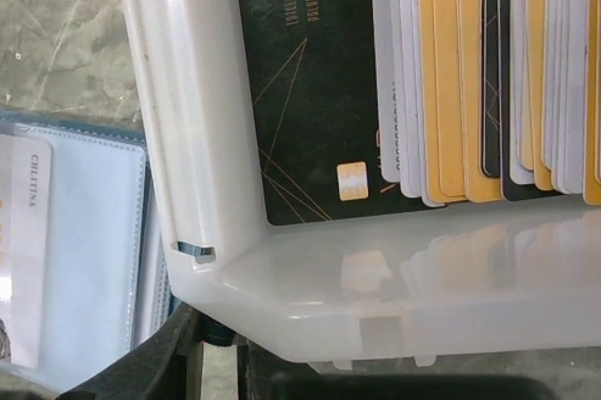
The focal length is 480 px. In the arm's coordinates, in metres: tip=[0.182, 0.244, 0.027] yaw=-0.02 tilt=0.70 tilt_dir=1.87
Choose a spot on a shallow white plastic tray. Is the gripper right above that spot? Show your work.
Shallow white plastic tray: pixel (460, 279)
Going straight down, the gripper lands at: (230, 306)
Gap right in the image ≈ 0.057 m
Gap up in the image ≈ 0.025 m
Image right, in the arm's axes = (cos(yaw), sin(yaw)) = (cos(-0.02), sin(-0.02)) = (1.000, -0.020)
Image up, in the arm's axes = (-sin(yaw), cos(yaw)) = (0.020, 1.000)
Move = gap right × image right + gap up × image up = 0.057 × (1.000, -0.020) + 0.025 × (0.020, 1.000) = (0.058, 0.024) m
New position = tip + move = (0.182, 0.244) + (0.058, 0.024) = (0.240, 0.268) m
Distance to move = √(0.058² + 0.024²) = 0.063 m
Lined up (within 0.02 m)? 0.063 ≥ 0.02, so no
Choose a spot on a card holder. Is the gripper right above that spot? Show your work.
Card holder: pixel (100, 165)
Going straight down, the gripper lands at: (230, 306)
Gap right in the image ≈ -0.042 m
Gap up in the image ≈ 0.042 m
Image right, in the arm's axes = (cos(yaw), sin(yaw)) = (cos(-0.02), sin(-0.02)) = (1.000, -0.020)
Image up, in the arm's axes = (-sin(yaw), cos(yaw)) = (0.020, 1.000)
Move = gap right × image right + gap up × image up = -0.042 × (1.000, -0.020) + 0.042 × (0.020, 1.000) = (-0.041, 0.043) m
New position = tip + move = (0.182, 0.244) + (-0.041, 0.043) = (0.141, 0.287) m
Distance to move = √((-0.041)² + 0.043²) = 0.059 m
Lined up (within 0.02 m)? 0.059 ≥ 0.02, so no
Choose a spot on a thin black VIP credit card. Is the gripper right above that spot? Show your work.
Thin black VIP credit card: pixel (306, 11)
Going straight down, the gripper lands at: (230, 306)
Gap right in the image ≈ 0.020 m
Gap up in the image ≈ 0.085 m
Image right, in the arm's axes = (cos(yaw), sin(yaw)) = (cos(-0.02), sin(-0.02)) = (1.000, -0.020)
Image up, in the arm's axes = (-sin(yaw), cos(yaw)) = (0.020, 1.000)
Move = gap right × image right + gap up × image up = 0.020 × (1.000, -0.020) + 0.085 × (0.020, 1.000) = (0.022, 0.085) m
New position = tip + move = (0.182, 0.244) + (0.022, 0.085) = (0.204, 0.329) m
Distance to move = √(0.022² + 0.085²) = 0.088 m
Lined up (within 0.02 m)? 0.088 ≥ 0.02, so no
